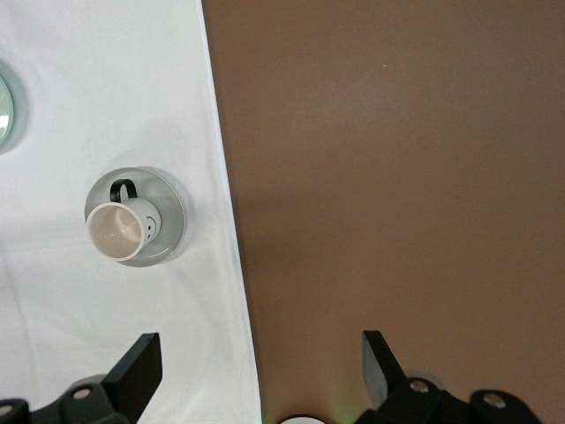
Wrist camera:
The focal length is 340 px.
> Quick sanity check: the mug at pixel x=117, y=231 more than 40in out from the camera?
no
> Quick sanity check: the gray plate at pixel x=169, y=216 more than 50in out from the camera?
no
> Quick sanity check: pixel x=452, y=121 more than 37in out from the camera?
no
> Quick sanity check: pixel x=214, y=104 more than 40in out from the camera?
no
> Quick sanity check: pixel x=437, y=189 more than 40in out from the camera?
no
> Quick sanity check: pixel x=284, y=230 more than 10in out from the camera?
yes
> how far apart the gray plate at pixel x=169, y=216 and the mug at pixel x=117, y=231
It's about 3.7in.
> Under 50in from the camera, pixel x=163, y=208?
yes
